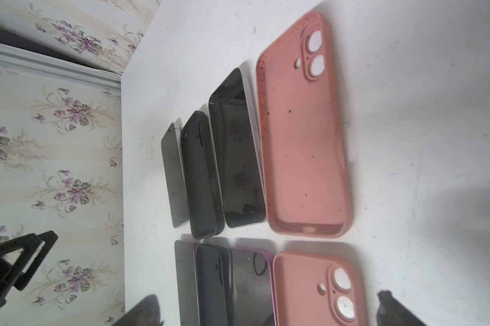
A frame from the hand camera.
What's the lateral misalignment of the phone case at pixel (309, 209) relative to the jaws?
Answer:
3.4 centimetres right.
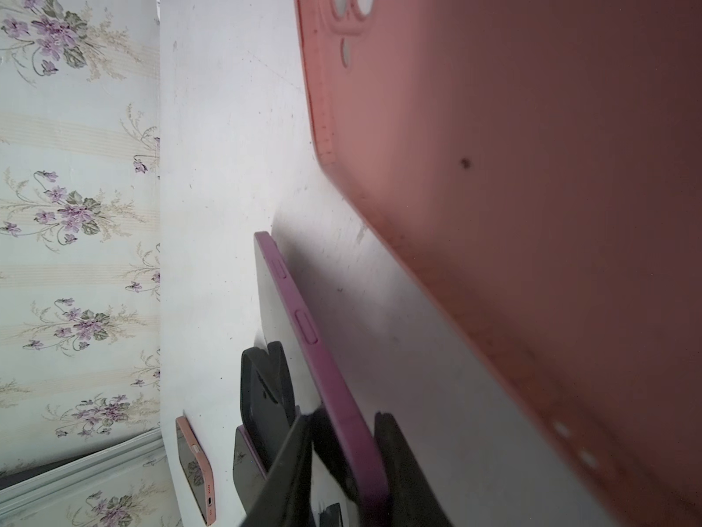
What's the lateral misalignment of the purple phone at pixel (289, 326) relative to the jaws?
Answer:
2.1 centimetres left.
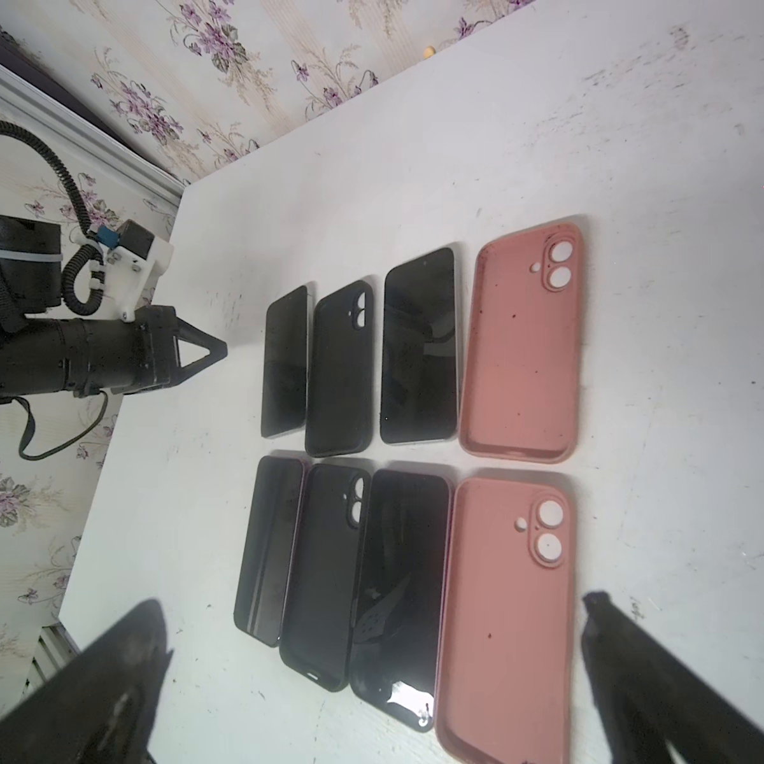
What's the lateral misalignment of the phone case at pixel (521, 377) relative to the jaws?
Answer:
10.2 centimetres right.
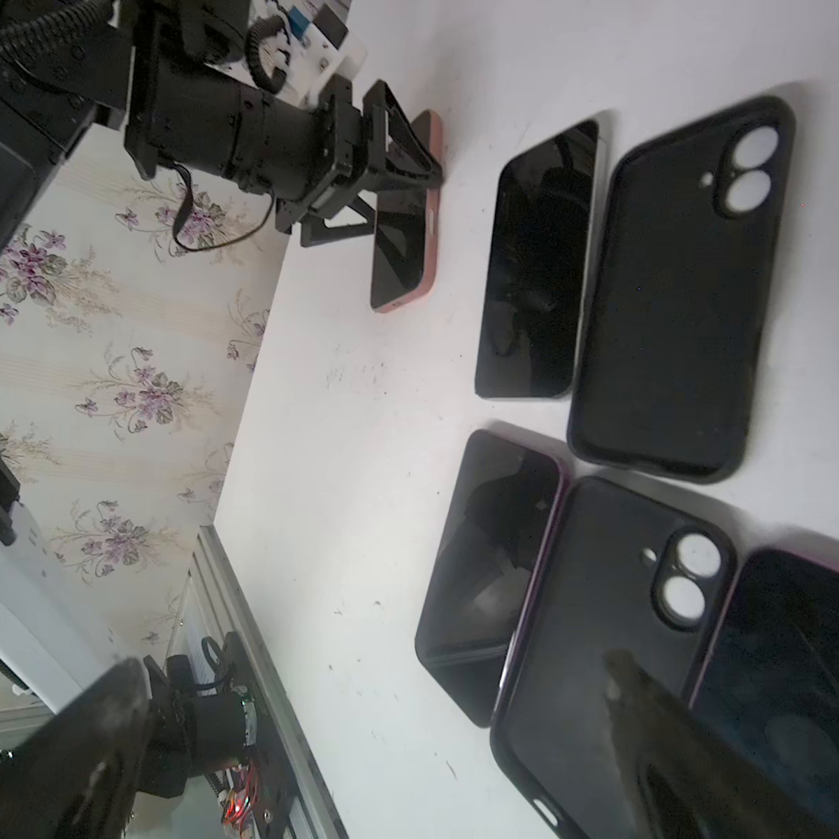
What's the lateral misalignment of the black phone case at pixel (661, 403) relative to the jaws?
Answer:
13.3 centimetres right.
